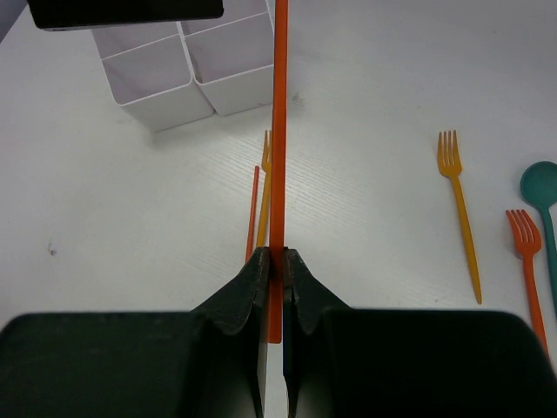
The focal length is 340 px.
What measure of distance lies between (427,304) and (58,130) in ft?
1.668

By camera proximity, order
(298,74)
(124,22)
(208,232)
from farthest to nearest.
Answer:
(298,74), (208,232), (124,22)

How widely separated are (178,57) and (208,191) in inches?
6.05

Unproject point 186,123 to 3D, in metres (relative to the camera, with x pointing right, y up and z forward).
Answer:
(-0.112, 0.106, 0.432)

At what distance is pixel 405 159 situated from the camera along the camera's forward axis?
14.79 inches

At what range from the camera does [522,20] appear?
0.391m

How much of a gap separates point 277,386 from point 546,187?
333 mm

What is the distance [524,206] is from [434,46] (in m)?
0.208

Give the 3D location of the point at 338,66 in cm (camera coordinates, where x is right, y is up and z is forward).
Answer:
(7.8, 17.2, 41.7)

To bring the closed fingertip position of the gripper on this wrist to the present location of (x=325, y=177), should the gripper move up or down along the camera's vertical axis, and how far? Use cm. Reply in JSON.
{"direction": "up", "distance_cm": 5.5}

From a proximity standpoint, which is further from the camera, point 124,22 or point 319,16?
point 319,16

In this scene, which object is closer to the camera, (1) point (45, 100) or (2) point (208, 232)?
(2) point (208, 232)

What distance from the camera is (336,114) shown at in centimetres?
40.2

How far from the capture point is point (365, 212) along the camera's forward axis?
369mm

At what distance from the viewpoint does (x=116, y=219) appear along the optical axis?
1.370 ft

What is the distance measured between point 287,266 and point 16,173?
49.7 centimetres

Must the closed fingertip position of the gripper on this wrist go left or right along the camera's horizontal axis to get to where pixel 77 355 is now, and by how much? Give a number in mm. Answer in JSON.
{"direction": "left", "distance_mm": 18}

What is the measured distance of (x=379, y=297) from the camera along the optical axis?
13.61 inches

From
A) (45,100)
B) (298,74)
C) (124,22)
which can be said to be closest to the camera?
(124,22)

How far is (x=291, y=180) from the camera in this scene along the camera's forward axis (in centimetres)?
39.2

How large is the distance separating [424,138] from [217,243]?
0.259 m

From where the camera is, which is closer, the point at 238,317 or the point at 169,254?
the point at 238,317

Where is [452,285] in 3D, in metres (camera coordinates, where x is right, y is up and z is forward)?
(0.176, -0.077, 0.337)

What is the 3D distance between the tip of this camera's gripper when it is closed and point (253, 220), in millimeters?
238

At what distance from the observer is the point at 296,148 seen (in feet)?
1.314

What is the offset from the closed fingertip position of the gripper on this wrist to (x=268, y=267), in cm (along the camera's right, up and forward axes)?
(-0.3, -0.1, -2.4)

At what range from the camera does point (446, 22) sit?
0.407 meters
